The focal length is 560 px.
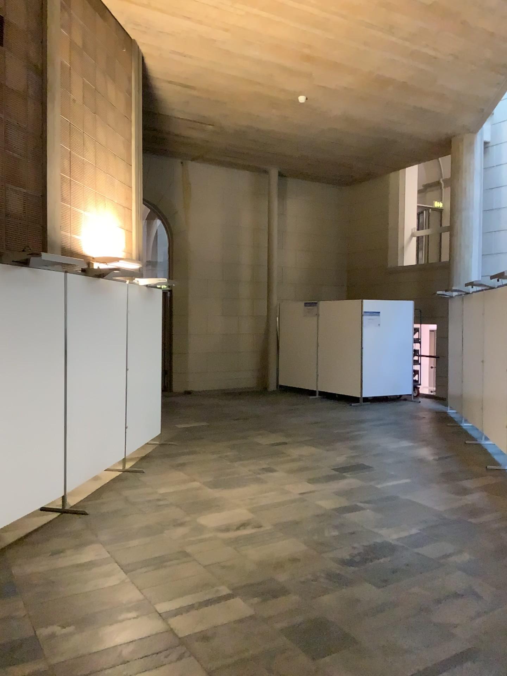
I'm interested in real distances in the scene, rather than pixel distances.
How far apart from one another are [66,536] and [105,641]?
1.40 m

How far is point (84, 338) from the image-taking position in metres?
4.78

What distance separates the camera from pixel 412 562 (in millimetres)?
3580

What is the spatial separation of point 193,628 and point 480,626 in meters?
1.48

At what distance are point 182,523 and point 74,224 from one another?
8.87 feet

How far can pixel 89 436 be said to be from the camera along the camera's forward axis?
4941 millimetres

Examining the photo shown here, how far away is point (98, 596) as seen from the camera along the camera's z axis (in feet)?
10.2

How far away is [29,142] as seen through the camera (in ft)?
14.6

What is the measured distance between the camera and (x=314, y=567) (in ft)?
11.5

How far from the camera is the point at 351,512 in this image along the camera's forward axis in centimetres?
446

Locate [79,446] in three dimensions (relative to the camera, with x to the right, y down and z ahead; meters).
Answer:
(-1.46, 0.98, 4.74)

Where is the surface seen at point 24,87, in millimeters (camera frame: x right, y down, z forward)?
(-1793, -1909, 4402)

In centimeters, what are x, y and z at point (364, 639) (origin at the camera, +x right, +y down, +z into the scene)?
(55, 151, 275)

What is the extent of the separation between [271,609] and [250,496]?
5.97ft

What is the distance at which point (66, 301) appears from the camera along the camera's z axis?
14.7ft

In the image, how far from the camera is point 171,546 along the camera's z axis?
379cm
